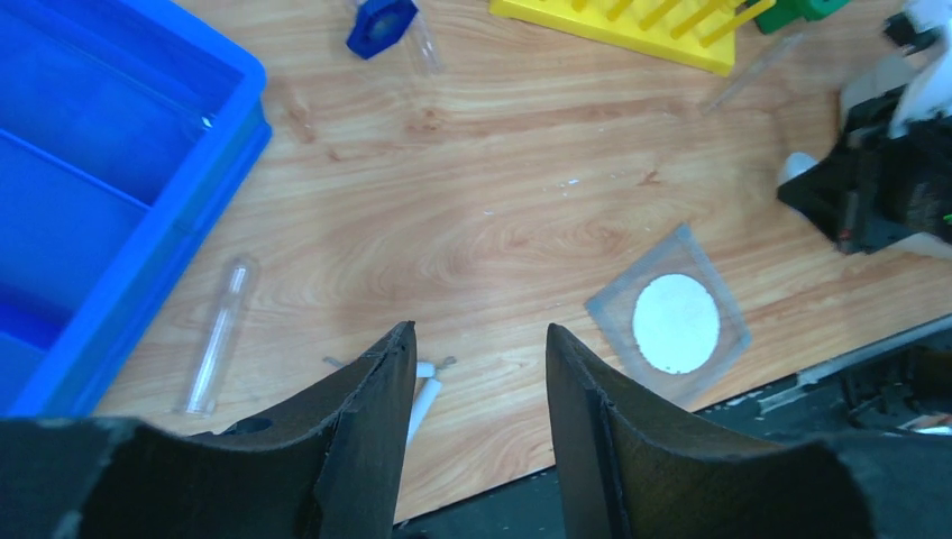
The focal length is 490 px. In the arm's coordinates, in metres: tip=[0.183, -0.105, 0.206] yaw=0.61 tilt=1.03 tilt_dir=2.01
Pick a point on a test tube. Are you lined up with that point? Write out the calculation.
Test tube: pixel (236, 285)
Going straight down, the gripper lands at: (400, 328)
Offset right in the image ≈ -0.107 m
Offset up in the image ≈ 0.026 m
Image right, in the arm's axes = (cos(yaw), sin(yaw)) = (cos(0.61), sin(0.61)) = (0.820, 0.573)
Image up, in the arm's axes = (-sin(yaw), cos(yaw)) = (-0.573, 0.820)
Move = offset right × image right + offset up × image up = -0.107 × (0.820, 0.573) + 0.026 × (-0.573, 0.820) = (-0.103, -0.040) m
Goal = tip + move = (0.183, -0.105) + (-0.103, -0.040) = (0.080, -0.145) m
Length of the move = √((-0.103)² + (-0.040)²) = 0.110 m
Lined up (within 0.02 m)? 0.110 ≥ 0.02, so no
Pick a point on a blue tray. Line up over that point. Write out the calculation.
Blue tray: pixel (137, 129)
Going straight down, the gripper lands at: (400, 328)
Offset right in the image ≈ -0.169 m
Offset up in the image ≈ 0.120 m
Image right, in the arm's axes = (cos(yaw), sin(yaw)) = (cos(0.61), sin(0.61)) = (0.820, 0.573)
Image up, in the arm's axes = (-sin(yaw), cos(yaw)) = (-0.573, 0.820)
Move = offset right × image right + offset up × image up = -0.169 × (0.820, 0.573) + 0.120 × (-0.573, 0.820) = (-0.207, 0.002) m
Goal = tip + move = (0.183, -0.105) + (-0.207, 0.002) = (-0.024, -0.103) m
Length of the move = √((-0.207)² + 0.002²) = 0.207 m
Already lined up (within 0.02 m)? 0.207 ≥ 0.02, so no
